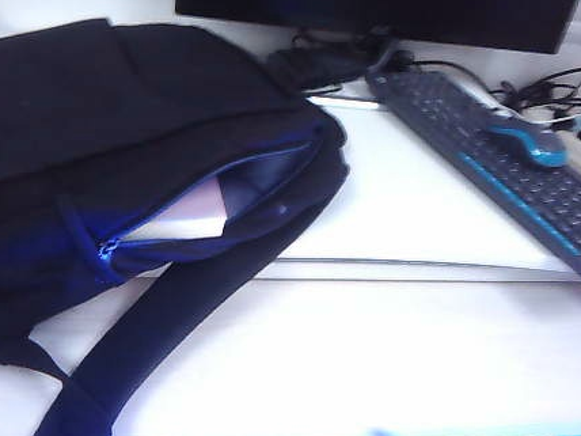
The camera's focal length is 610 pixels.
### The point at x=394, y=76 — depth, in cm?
Roughly 86.8 centimetres

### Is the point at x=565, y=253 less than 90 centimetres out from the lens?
Yes

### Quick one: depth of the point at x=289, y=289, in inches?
Roughly 23.3 inches

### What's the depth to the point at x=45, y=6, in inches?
Roughly 31.6 inches

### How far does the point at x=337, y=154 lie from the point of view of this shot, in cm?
Roughly 60.6 centimetres

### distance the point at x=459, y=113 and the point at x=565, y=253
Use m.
Roughly 0.258 metres

